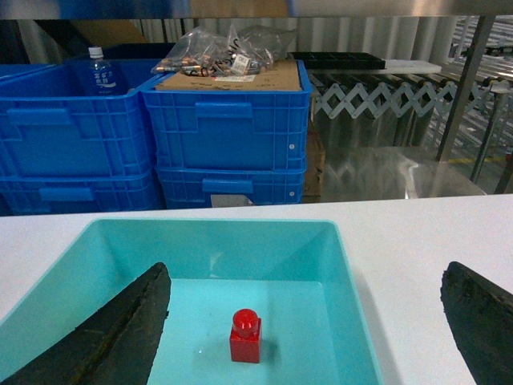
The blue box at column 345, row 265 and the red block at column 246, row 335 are 5 inches apart.
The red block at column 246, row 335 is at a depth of 13 inches.
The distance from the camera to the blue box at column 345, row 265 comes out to 13 inches.
